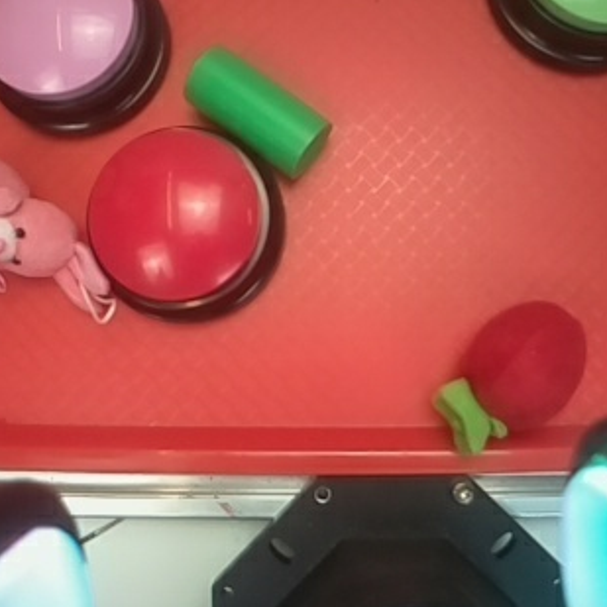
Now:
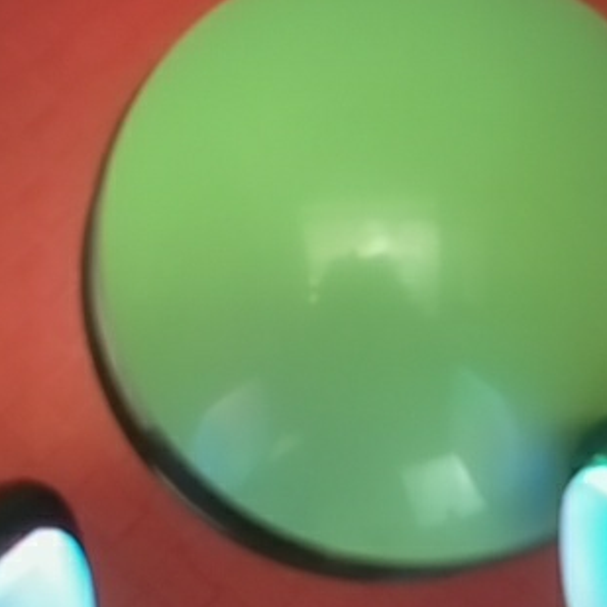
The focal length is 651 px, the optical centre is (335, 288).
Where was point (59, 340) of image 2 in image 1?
[477, 12]
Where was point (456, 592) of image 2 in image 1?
[606, 89]
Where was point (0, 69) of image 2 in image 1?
out of view
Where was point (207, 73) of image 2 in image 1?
out of view
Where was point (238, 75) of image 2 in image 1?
out of view
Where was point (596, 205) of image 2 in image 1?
out of view
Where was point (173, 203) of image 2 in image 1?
out of view
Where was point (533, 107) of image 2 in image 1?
out of view
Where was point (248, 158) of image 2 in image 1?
out of view
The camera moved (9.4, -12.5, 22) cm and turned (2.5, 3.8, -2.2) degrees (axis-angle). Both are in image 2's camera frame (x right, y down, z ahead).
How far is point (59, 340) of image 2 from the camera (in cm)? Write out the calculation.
In image 1: (477, 12)
Lens distortion: small
Without the rotation = (477, 12) rotated by (-2.5, -3.8, 2.2) degrees = (440, 53)
Parallax in x = 440 - 59 = 381 px
Pixels from centre = 440 - 335 = 105 px
Depth = (focal length × move right - pixels from centre × move ahead) / parallax = (651 × 9.4 - 105 × 22) / 381 = (6119.4 - 2310) / 381 = 3809.4 / 381 = 10.0 cm
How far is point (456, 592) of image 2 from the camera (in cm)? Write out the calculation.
In image 1: (606, 89)
Lens distortion: small
Without the rotation = (606, 89) rotated by (-2.5, -3.8, 2.2) degrees = (560, 133)
Parallax in y = 133 - 592 = -459 px
Pixels from centre = 133 - 288 = -155 px
Depth = (focal length × move down - pixels from centre × move ahead) / parallax = (651 × (-12.5) - (-155) × 22) / (-459) = (-8137.5 - (-3410)) / (-459) = -4727.5 / (-459) = 10.3 cm
